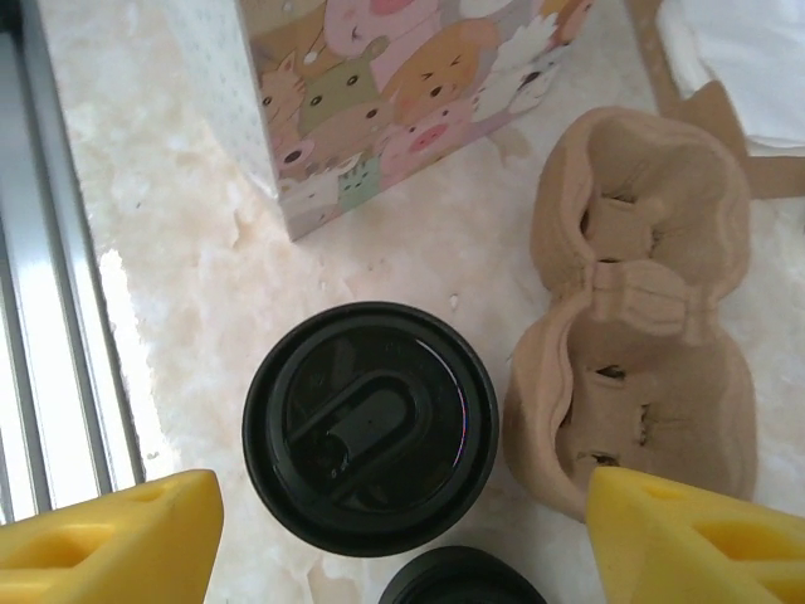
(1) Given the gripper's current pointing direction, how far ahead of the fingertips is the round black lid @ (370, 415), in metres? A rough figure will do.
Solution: About 0.07m.
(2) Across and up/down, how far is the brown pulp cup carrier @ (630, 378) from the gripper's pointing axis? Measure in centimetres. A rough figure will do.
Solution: Right 12cm, down 8cm.
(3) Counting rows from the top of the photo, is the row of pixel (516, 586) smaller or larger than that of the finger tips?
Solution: Larger.
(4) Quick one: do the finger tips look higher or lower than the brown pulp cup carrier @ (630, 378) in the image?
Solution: Lower.
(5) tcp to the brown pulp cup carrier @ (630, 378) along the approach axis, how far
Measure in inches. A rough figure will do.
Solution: About 6in.
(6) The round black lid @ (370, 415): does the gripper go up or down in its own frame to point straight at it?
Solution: Down.
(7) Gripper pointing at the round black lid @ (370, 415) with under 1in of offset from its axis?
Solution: No.
